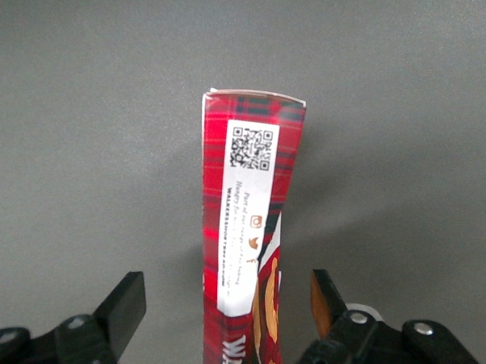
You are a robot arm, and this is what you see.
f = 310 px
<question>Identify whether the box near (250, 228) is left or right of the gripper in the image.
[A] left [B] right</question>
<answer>[B]</answer>
